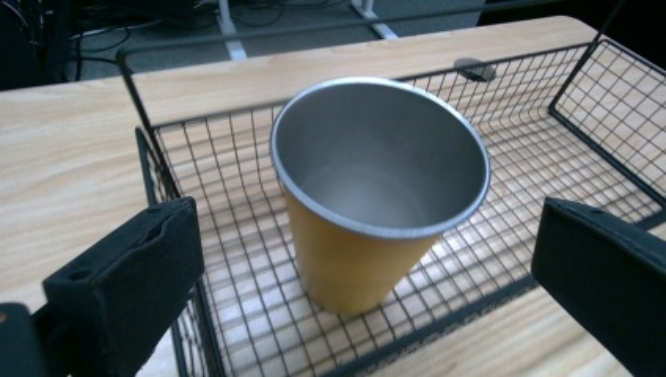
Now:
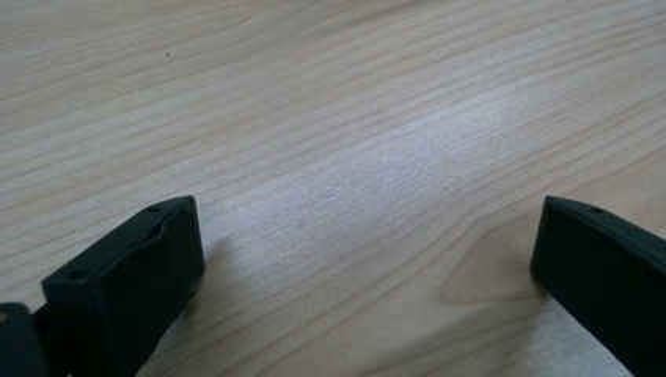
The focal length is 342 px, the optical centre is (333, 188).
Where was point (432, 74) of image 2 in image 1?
out of view
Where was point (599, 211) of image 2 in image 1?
on the gripper
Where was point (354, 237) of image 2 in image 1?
out of view
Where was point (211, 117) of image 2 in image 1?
out of view
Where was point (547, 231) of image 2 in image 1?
on the gripper
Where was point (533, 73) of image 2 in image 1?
out of view
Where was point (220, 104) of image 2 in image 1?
out of view
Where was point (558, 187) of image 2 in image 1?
out of view
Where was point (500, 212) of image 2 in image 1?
out of view
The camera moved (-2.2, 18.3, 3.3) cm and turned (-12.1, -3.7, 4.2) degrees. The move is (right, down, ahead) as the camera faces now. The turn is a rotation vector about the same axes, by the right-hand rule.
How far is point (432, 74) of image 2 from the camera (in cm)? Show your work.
Same point in image 1: out of view, so can't triangulate
Depth ≈ 12.9 cm
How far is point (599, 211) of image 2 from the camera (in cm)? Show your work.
Same point in image 1: it moves with the camera, so can't triangulate
Depth ≈ 7.5 cm
